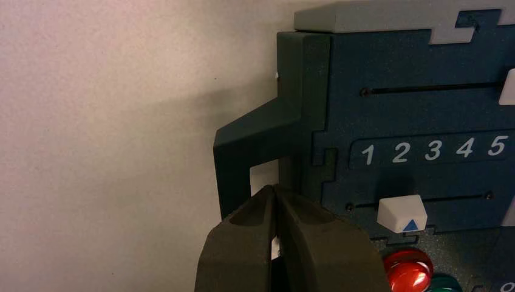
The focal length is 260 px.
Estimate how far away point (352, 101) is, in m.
0.103
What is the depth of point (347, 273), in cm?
6.9
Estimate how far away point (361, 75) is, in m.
0.100
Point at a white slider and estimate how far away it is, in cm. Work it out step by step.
Location: (402, 213)
Endpoints: (399, 197), (403, 232)
Size in pixels = sqrt((403 - 399)^2 + (232 - 197)^2) = 35 px
Physical size ≈ 1.5 cm
Distance = focal length * physical size / size in pixels = 260 * 1.5 / 35 = 11.1 cm
